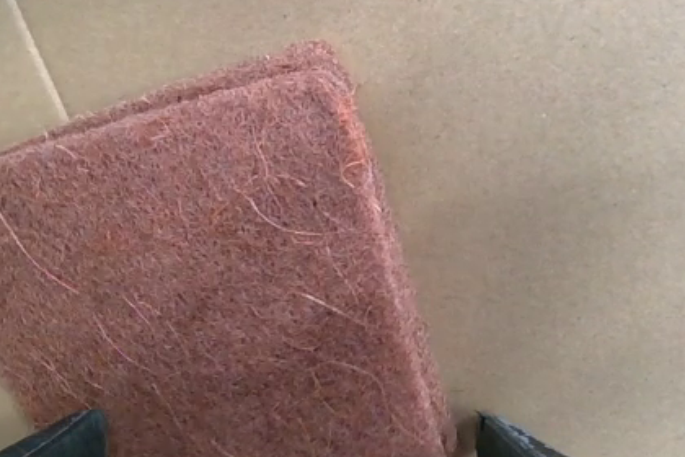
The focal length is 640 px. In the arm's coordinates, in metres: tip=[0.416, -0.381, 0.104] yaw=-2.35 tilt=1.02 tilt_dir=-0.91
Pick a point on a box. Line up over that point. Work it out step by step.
Box: pixel (597, 106)
Where the gripper would land: (288, 428)
Offset right in the picture ≈ 0.042 m
Offset up in the picture ≈ 0.053 m
Picture right, in the arm's axes = (cos(yaw), sin(yaw)) = (cos(-2.35), sin(-2.35)) = (-0.703, -0.711)
Picture up, in the arm's axes = (-sin(yaw), cos(yaw)) = (0.711, -0.703)
Move = offset right × picture right + offset up × picture up = 0.042 × (-0.703, -0.711) + 0.053 × (0.711, -0.703) = (0.008, -0.067) m
Goal = tip + move = (0.416, -0.381) + (0.008, -0.067) = (0.424, -0.448) m
Length of the move = √(0.008² + (-0.067)²) = 0.067 m
Already lined up (within 0.02 m)? 0.067 ≥ 0.02, so no
